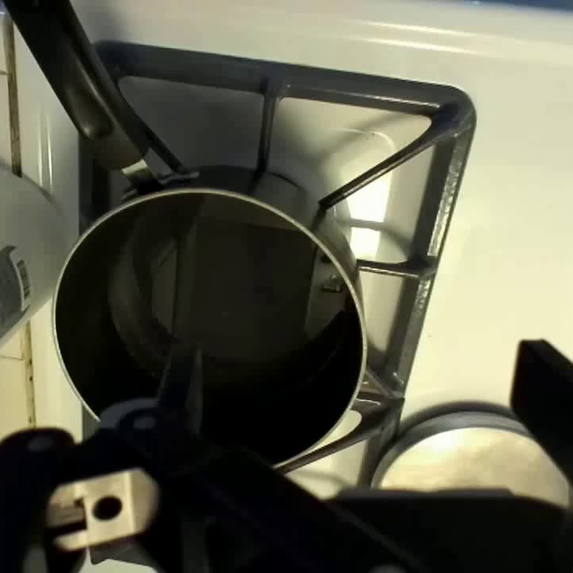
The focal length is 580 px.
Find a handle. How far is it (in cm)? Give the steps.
Location: (104, 118)
Endpoints: (56, 93), (103, 65)
Span in the image = √((103 − 56)² + (93 − 65)²) = 55 px
Physical span ≈ 2.6 cm
Depth = focal length × physical span ÷ span in the image = 580 × 2.6 ÷ 55 = 27.4 cm
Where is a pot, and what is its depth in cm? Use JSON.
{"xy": [210, 269], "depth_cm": 44.1}
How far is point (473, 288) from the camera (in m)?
0.424
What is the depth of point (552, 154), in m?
0.381
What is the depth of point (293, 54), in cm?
37.6
